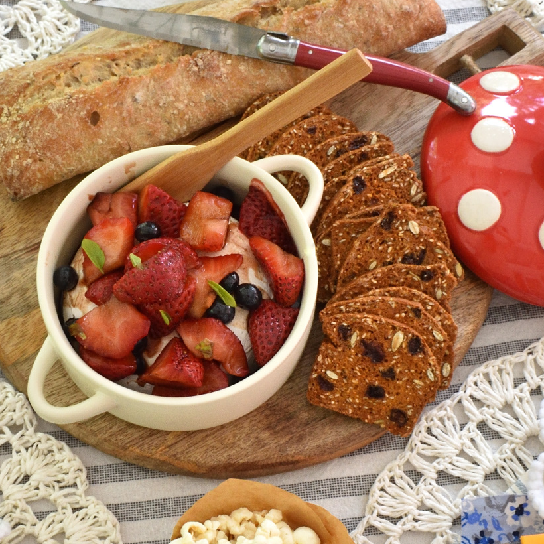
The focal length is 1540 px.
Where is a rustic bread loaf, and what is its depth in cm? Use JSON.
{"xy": [185, 78], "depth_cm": 92.9}
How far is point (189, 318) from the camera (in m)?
0.85
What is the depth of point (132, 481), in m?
0.89
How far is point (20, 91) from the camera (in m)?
0.93
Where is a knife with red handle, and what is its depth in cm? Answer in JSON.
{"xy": [266, 48], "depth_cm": 90.8}
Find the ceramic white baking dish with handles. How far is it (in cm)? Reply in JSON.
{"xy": [128, 395], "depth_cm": 82.0}
